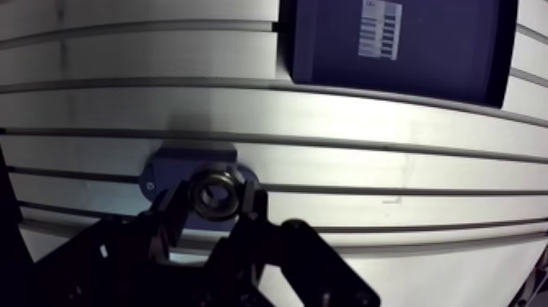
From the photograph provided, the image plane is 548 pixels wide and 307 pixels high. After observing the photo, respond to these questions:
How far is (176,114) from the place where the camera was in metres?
0.269

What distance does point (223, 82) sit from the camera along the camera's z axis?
0.264 m

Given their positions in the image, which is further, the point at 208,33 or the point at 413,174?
the point at 413,174

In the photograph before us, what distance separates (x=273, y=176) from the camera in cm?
29.9

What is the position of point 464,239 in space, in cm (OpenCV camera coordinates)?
(25.7, 10.3, 34.9)

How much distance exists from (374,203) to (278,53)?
0.182 meters

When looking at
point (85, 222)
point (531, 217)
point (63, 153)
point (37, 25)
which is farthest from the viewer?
point (531, 217)

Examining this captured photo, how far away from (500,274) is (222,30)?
1.680 feet

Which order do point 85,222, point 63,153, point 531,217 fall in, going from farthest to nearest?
point 531,217 → point 85,222 → point 63,153

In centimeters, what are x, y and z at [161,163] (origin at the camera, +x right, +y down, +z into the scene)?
(-9.7, 0.1, 26.4)

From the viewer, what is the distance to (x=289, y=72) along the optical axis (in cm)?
25.5

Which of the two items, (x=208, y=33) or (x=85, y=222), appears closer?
(x=208, y=33)

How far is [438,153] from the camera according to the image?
297 millimetres

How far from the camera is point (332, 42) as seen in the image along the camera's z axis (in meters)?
0.240

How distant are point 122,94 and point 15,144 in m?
0.167

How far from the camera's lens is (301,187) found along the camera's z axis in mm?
312

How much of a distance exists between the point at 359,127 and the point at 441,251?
207 millimetres

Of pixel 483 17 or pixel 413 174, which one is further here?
pixel 413 174

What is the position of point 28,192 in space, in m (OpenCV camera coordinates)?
(-0.300, 0.037, 0.301)

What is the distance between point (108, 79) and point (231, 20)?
0.412 feet

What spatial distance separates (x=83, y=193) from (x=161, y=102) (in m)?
0.146

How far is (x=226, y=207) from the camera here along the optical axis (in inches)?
6.97

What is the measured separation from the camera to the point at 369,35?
0.237m
